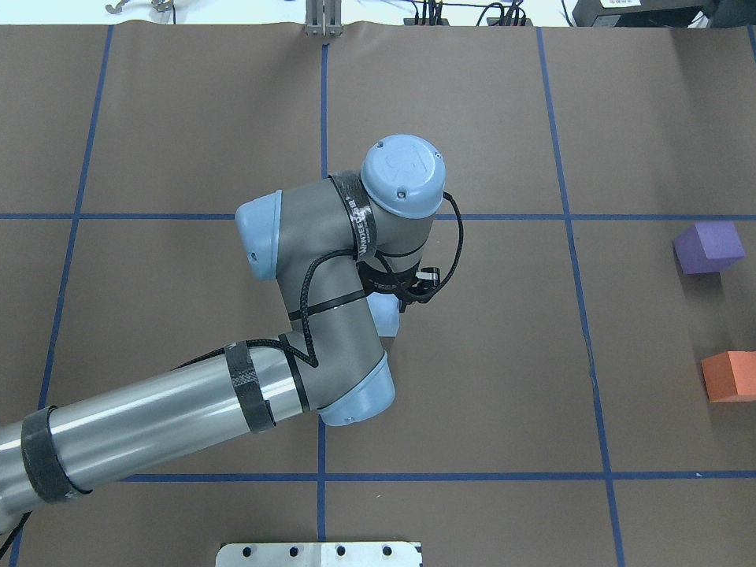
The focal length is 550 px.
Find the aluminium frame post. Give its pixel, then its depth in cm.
(323, 18), 99.0 cm
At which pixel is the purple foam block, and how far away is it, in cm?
(704, 247), 82.2 cm
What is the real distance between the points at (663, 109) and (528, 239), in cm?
37.2
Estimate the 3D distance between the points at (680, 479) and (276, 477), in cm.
55.9
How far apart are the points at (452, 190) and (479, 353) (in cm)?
27.7
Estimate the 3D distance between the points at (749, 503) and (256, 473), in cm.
67.8
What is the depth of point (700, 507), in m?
0.752
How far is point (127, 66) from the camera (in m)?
0.987
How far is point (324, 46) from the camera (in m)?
1.023
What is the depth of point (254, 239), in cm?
48.2
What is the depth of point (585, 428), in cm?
78.7
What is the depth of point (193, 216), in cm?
89.8
